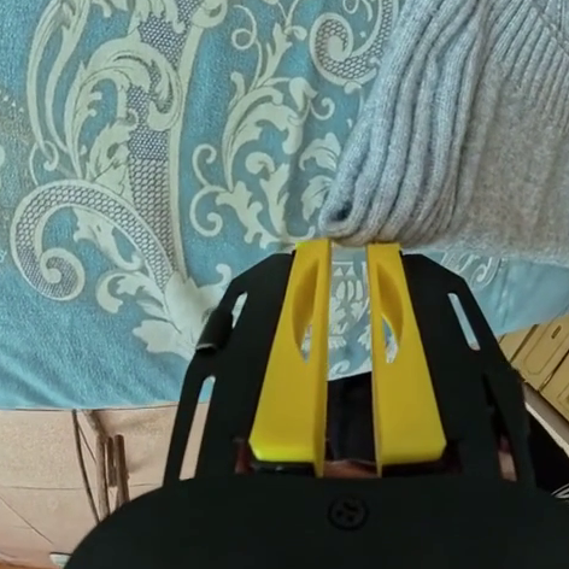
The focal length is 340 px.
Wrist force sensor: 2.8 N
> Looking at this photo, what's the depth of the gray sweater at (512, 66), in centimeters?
20.8 centimetres
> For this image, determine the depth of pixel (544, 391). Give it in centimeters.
208.4 centimetres
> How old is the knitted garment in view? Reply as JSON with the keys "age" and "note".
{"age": null, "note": "The photo doesn't show how old the garment is, so I can't tell."}
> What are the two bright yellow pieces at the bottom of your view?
They are the fingers of the gripper.
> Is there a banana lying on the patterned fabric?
No, there isn't.
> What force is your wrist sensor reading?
It reads 2.8 N.
